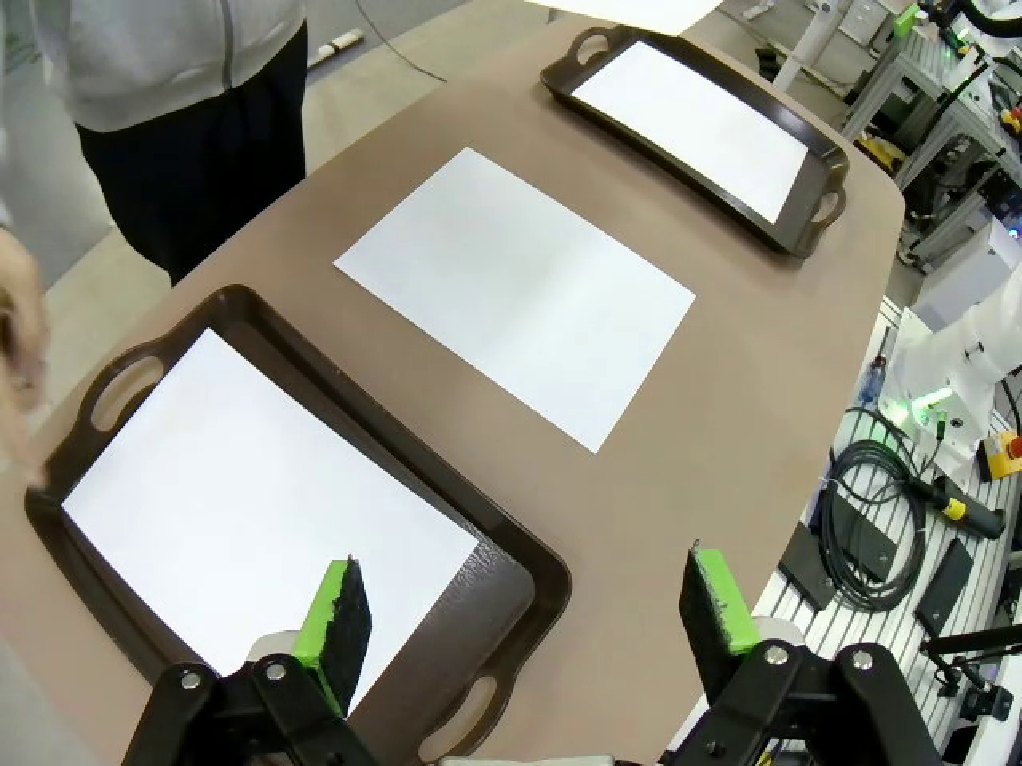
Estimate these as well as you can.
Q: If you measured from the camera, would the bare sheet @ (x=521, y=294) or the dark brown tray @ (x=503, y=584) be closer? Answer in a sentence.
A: In the depth comparison of the bare sheet @ (x=521, y=294) and the dark brown tray @ (x=503, y=584), the closer one is the dark brown tray.
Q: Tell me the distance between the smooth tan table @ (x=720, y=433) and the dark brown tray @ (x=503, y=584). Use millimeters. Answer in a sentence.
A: In the real scene, the smooth tan table @ (x=720, y=433) and the dark brown tray @ (x=503, y=584) are separated by 248 millimeters, point to point.
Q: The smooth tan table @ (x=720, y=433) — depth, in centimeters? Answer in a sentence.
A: The estimated depth of the smooth tan table @ (x=720, y=433) from the camera is 51.8 centimeters.
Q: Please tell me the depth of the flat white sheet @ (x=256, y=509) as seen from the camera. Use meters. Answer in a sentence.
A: The flat white sheet @ (x=256, y=509) lies at roughly 0.418 meters from the camera.
